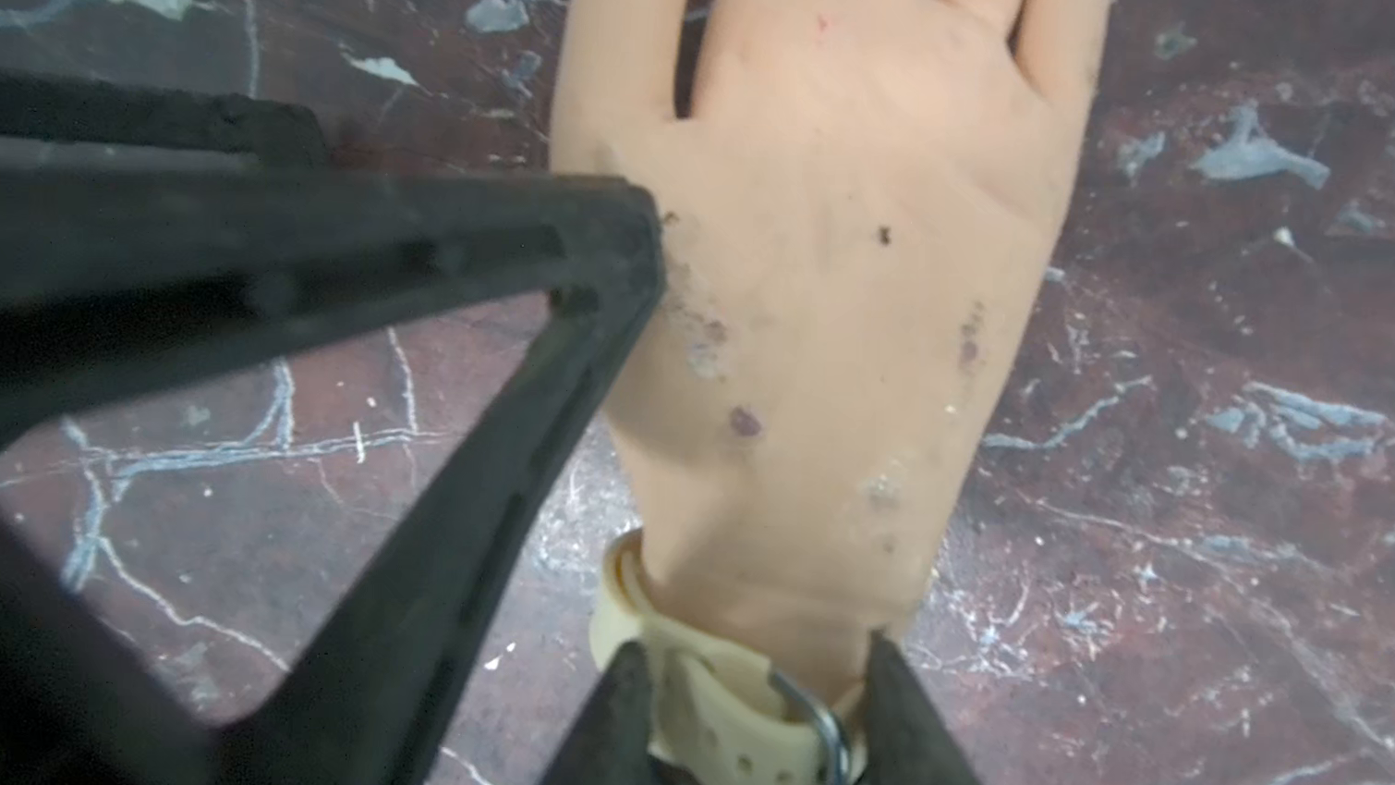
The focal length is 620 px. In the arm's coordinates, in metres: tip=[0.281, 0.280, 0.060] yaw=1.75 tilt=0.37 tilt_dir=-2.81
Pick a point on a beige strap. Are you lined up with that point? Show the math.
Beige strap: at (733, 731)
Where the gripper would land: (757, 672)
Offset right in the image ≈ -0.003 m
Offset up in the image ≈ -0.002 m
Image right, in the arm's axes = (cos(yaw), sin(yaw)) = (cos(1.75), sin(1.75)) = (-0.178, 0.984)
Image up, in the arm's axes = (-sin(yaw), cos(yaw)) = (-0.984, -0.178)
Move = offset right × image right + offset up × image up = -0.003 × (-0.178, 0.984) + (-0.002) × (-0.984, -0.178) = (0.003, -0.003) m
Target = tip + move = (0.281, 0.280) + (0.003, -0.003) = (0.284, 0.277) m
Length of the move = √(0.003² + (-0.003)²) = 0.004 m
Lined up (within 0.02 m)? 0.004 < 0.02, so yes
